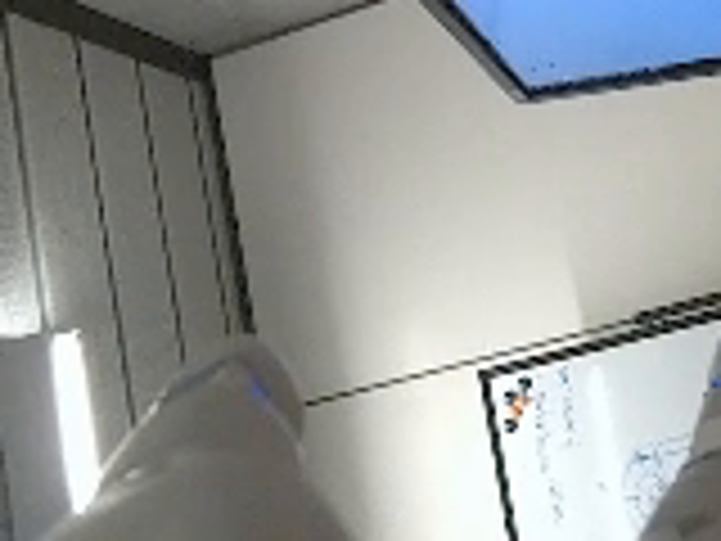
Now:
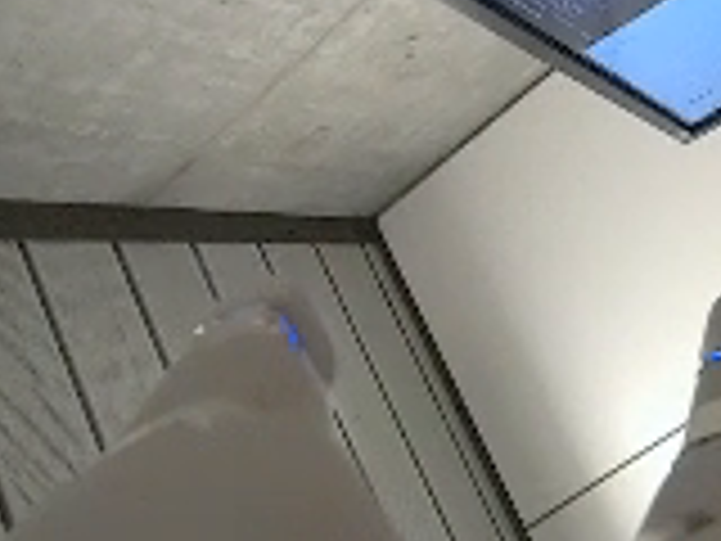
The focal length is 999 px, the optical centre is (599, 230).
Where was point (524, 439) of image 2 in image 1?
[307, 322]
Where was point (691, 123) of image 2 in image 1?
[530, 88]
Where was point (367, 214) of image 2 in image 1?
[201, 51]
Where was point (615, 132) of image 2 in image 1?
[459, 70]
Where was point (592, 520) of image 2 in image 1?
[337, 427]
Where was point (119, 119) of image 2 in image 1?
out of view
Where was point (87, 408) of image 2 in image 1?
out of view
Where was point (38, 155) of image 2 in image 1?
out of view
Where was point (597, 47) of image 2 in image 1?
out of view
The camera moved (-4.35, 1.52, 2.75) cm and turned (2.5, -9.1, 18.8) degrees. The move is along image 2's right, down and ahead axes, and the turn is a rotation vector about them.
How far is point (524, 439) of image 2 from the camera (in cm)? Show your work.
In image 1: (307, 322)
Lens distortion: small, but non-square pixels can throw off triangulation
Depth ≈ 251.2 cm
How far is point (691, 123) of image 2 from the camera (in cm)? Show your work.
In image 1: (530, 88)
Lens distortion: small, but non-square pixels can throw off triangulation
Depth ≈ 117.3 cm
